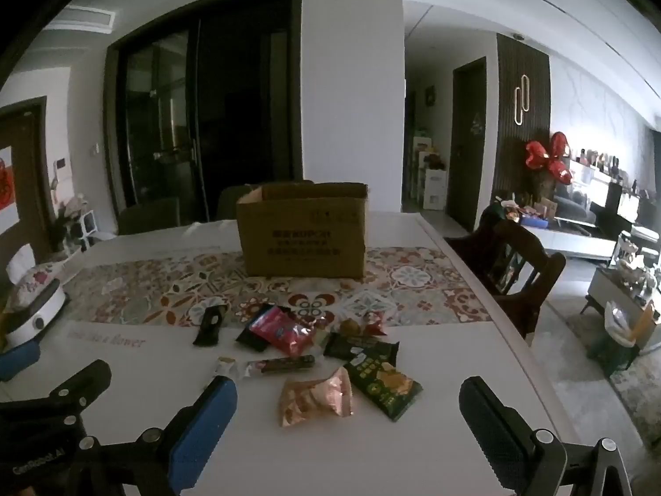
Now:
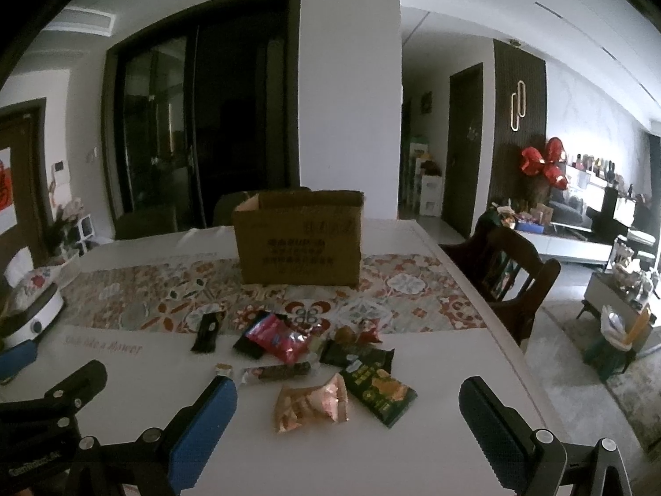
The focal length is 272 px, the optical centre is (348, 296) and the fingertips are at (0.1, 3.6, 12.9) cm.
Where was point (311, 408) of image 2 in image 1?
[315, 401]
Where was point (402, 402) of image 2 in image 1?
[407, 396]
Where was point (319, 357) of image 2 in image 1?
[323, 349]
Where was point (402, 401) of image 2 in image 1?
[408, 395]
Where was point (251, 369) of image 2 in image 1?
[255, 362]
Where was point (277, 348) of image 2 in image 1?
[281, 341]
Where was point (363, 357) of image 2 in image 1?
[367, 349]
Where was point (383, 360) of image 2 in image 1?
[388, 353]
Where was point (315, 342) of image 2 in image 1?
[320, 335]
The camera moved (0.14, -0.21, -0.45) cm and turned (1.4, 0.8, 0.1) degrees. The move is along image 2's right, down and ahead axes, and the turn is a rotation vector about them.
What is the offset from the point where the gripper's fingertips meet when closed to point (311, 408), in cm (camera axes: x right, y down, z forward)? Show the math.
Same point in image 1: (315, 401)
Lens distortion: small
With the camera's turn undone = (315, 401) rotated by (-1.4, -0.8, -0.1) degrees = (311, 409)
Parallax in y = 409 - 408 = 1 px, too small to triangulate
Depth ≈ 24.4 cm
Right of the camera ≈ -3.6 cm
Down from the camera ≈ 10.7 cm
Offset = (right, down, depth) - fingertips = (-3.6, 10.7, 24.4) - (0.1, 3.6, 12.9) = (-3.7, 7.1, 11.5) cm
Would the fingertips close on that exact spot? no
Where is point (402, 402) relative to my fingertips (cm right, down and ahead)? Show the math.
Same point in image 1: (407, 396)
Lens distortion: small
With the camera's turn undone = (407, 396) rotated by (-1.4, -0.8, -0.1) degrees = (404, 403)
Parallax in x = 404 - 402 = 2 px, too small to triangulate
Depth ≈ 27.6 cm
Right of the camera ≈ 5.8 cm
Down from the camera ≈ 11.5 cm
Offset = (right, down, depth) - fingertips = (5.8, 11.5, 27.6) - (0.1, 3.6, 12.9) = (5.7, 7.9, 14.7) cm
Would the fingertips close on that exact spot? no
